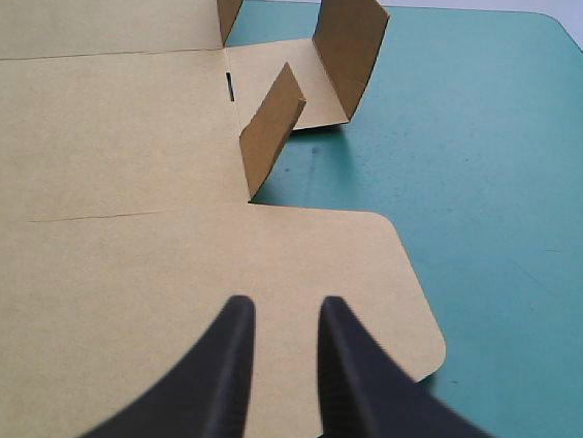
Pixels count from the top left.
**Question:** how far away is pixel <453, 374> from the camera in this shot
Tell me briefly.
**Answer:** About 0.30 m from the camera.

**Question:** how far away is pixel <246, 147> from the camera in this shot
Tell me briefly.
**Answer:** About 0.43 m from the camera.

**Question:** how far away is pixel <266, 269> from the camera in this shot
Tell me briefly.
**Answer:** About 0.35 m from the camera.

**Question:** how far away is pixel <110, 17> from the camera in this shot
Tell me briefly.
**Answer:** About 0.57 m from the camera.

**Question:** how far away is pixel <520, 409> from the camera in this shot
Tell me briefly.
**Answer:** About 0.29 m from the camera.

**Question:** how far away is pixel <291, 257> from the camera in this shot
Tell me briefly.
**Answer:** About 0.36 m from the camera.

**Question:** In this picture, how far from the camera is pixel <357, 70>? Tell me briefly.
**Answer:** Depth: 0.45 m.

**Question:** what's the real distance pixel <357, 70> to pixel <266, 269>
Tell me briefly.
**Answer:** Around 0.21 m, point to point.

